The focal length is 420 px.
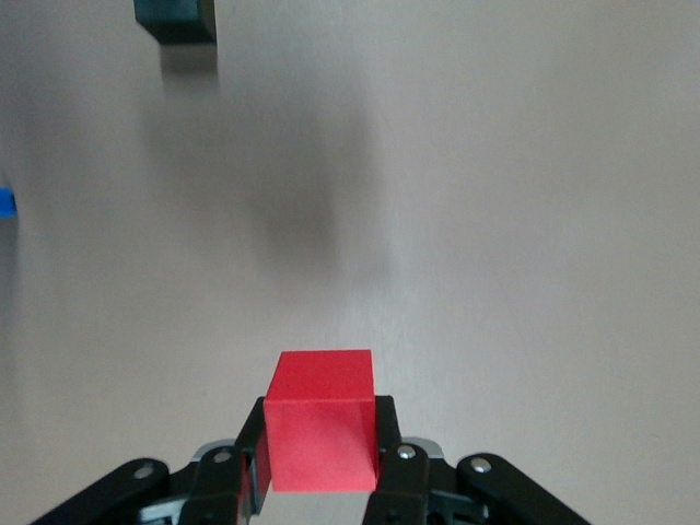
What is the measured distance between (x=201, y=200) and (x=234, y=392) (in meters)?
0.13

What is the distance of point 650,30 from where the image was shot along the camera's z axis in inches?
10.47

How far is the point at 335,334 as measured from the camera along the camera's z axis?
28.5cm

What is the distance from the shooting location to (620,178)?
10.90 inches

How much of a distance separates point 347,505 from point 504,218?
229mm

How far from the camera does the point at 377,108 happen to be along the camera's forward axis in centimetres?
26.7

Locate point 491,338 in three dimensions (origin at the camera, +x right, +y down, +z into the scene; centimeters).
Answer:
(9.5, 5.1, 28.8)

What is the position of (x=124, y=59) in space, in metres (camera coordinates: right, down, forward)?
(-0.141, -0.127, 0.259)

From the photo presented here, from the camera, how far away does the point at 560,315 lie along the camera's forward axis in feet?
0.94

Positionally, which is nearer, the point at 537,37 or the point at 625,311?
the point at 537,37

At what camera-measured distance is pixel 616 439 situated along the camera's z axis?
30.0 centimetres

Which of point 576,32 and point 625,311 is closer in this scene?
point 576,32

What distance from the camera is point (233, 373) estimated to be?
0.29m

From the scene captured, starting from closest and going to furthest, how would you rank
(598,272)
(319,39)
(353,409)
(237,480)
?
(237,480) < (353,409) < (319,39) < (598,272)

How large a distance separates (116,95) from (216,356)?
0.582 feet

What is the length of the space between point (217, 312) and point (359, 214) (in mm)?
114

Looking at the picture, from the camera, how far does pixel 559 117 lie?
271 mm

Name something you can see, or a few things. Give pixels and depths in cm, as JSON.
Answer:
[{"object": "red cube", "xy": [321, 417], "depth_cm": 12.5}]
